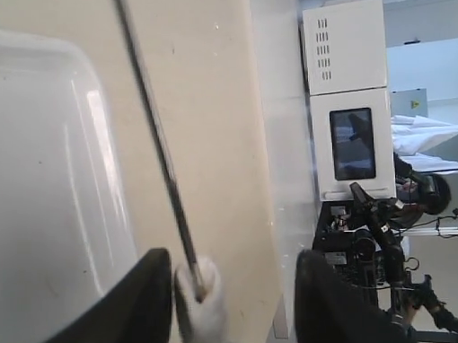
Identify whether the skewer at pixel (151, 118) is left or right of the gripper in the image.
The skewer at pixel (151, 118)? left.
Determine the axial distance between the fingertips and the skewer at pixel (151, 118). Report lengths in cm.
Something like 23.1 centimeters.
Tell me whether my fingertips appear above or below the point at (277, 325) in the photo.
In the photo, the fingertips are above the point at (277, 325).
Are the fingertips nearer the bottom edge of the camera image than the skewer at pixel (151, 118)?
Yes.
